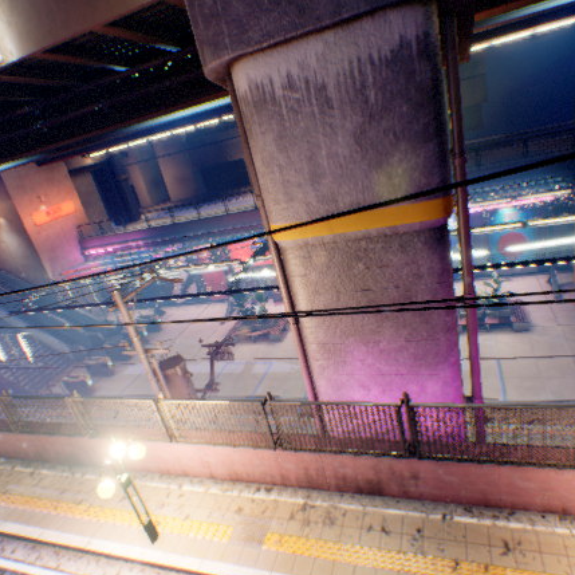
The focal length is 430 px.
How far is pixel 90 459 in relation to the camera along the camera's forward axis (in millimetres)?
10632

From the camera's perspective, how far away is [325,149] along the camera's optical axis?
728 cm

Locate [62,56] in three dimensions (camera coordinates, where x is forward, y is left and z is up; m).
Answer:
(9.72, 5.10, 5.19)

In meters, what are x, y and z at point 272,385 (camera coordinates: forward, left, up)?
(23.08, 0.82, -5.34)

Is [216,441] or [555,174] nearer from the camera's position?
[216,441]

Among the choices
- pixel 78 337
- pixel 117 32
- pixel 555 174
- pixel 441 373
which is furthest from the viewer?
pixel 78 337

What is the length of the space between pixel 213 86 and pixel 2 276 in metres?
33.8

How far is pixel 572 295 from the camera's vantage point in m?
24.5

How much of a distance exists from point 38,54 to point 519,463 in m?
12.0

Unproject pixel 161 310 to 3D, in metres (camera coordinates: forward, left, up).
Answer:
(36.30, 10.79, -2.00)

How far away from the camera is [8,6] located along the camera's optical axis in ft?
28.5

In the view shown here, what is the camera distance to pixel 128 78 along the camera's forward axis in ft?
39.0

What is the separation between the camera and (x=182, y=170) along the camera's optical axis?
55.3 meters

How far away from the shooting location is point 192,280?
3611 cm

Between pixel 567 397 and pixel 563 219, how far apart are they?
7147 millimetres

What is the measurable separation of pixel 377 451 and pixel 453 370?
2246 mm

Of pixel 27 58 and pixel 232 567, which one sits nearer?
pixel 232 567

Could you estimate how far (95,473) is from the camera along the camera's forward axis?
34.4 ft

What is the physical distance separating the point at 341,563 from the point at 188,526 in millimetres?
3207

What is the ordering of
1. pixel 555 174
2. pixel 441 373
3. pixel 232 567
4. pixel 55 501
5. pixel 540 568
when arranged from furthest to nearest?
pixel 555 174 > pixel 55 501 > pixel 441 373 > pixel 232 567 > pixel 540 568

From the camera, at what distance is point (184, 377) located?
1258 cm

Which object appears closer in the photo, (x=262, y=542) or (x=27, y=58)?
(x=262, y=542)

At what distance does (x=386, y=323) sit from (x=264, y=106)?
4.52m
